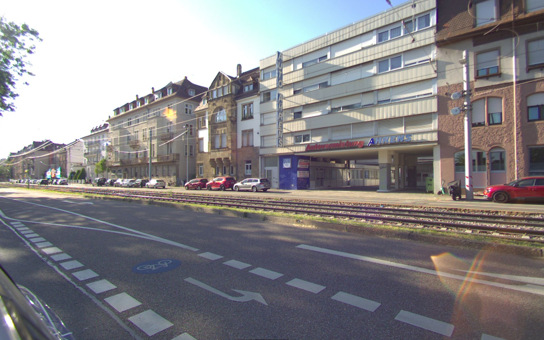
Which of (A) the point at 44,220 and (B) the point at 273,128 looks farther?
(B) the point at 273,128

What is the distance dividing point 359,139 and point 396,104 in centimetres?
429

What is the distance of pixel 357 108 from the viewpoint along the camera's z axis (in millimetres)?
27403

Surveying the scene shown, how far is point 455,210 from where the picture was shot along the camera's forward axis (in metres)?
12.1

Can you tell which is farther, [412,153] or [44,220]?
[412,153]

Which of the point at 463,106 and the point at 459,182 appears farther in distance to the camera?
the point at 463,106

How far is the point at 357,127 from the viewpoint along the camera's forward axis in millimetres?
27288

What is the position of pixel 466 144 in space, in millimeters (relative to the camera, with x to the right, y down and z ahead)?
(13055, -1536, 18556)

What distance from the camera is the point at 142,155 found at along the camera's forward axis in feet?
190

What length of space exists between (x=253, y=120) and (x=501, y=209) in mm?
28197

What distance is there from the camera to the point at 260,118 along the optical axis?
118 feet

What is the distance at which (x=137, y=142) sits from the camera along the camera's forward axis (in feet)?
194

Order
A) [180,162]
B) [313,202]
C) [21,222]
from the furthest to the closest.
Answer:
1. [180,162]
2. [313,202]
3. [21,222]

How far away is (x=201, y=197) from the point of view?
22842mm

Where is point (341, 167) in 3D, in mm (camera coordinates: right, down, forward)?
(10256, -140, 39258)

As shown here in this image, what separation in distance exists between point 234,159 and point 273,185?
23.9 ft

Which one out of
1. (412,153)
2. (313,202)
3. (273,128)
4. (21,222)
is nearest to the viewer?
(21,222)

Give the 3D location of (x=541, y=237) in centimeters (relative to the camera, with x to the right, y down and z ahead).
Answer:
(710, 173, 734)

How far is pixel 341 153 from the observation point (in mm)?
29875

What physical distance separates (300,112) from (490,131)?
56.5 feet

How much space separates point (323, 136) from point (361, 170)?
18.1 m

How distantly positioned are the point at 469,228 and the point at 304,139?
2572cm

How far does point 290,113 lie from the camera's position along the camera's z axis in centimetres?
3260
